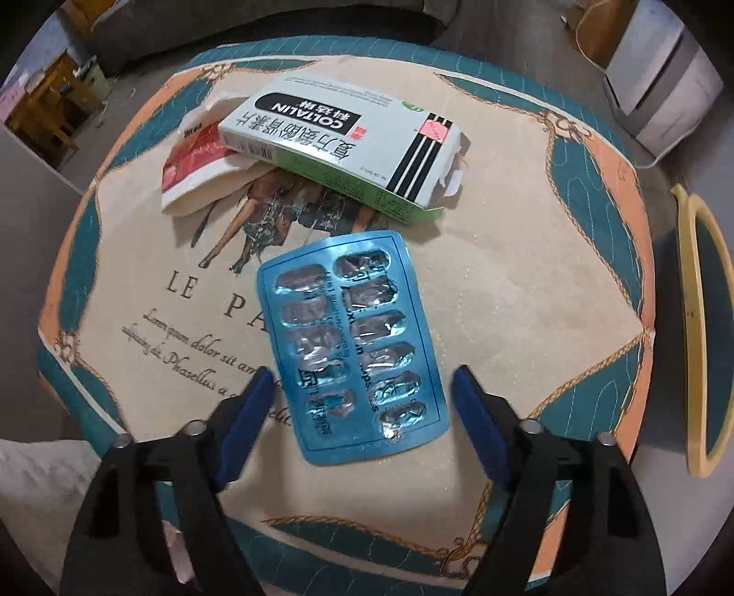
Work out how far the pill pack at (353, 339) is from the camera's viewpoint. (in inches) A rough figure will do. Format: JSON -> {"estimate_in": 4}
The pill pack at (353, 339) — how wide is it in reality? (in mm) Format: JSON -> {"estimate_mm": 64}
